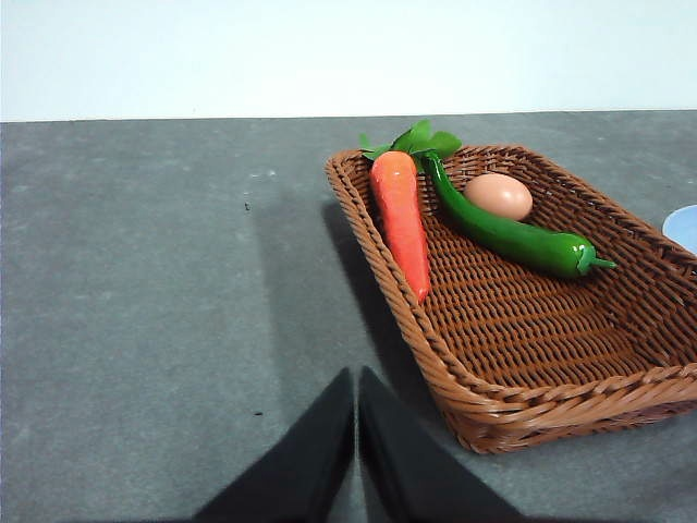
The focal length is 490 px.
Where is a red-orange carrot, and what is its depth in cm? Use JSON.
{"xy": [401, 218], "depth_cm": 36.6}
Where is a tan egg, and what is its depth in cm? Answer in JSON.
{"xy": [499, 195], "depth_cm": 41.7}
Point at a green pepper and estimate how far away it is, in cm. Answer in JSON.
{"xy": [505, 234], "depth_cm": 37.9}
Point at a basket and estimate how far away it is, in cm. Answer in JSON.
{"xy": [524, 403], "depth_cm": 19.8}
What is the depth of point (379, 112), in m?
0.76
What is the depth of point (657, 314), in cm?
30.7
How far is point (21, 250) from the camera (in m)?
0.40
